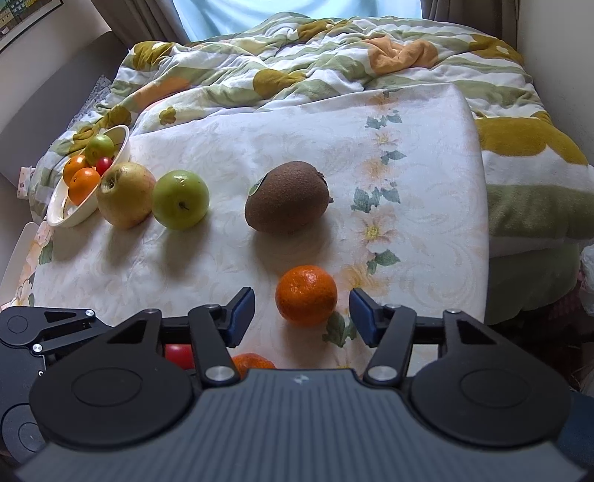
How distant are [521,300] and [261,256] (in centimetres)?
47.3

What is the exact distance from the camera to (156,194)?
0.21 metres

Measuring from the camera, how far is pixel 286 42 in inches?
33.80

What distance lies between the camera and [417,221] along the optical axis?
17.9 cm

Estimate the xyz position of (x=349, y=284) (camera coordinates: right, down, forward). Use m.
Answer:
(0.032, 0.036, 0.173)

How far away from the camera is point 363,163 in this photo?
22.4 cm

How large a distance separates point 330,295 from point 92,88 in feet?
5.52

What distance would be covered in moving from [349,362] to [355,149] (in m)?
0.17

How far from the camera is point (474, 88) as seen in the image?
48.8 centimetres

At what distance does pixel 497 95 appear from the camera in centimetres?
46.2

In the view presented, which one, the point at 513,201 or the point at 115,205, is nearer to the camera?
the point at 115,205

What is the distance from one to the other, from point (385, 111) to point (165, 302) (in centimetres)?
27.1

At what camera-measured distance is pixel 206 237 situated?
225 mm

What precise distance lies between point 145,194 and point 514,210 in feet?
1.46

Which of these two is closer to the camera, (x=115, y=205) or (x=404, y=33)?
(x=115, y=205)

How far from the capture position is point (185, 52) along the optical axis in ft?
2.78

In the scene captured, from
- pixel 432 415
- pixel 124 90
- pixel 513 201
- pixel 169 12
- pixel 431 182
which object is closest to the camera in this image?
pixel 432 415

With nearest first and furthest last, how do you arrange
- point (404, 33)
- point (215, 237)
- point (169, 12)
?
point (215, 237), point (404, 33), point (169, 12)

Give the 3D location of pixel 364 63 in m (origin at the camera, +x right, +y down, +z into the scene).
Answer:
(0.160, -0.407, 0.587)

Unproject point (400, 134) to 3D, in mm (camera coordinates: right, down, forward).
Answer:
(91, -85, 230)

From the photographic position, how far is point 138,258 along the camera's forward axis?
0.23m

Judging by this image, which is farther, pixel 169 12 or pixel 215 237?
pixel 169 12

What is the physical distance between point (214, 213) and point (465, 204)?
203 millimetres
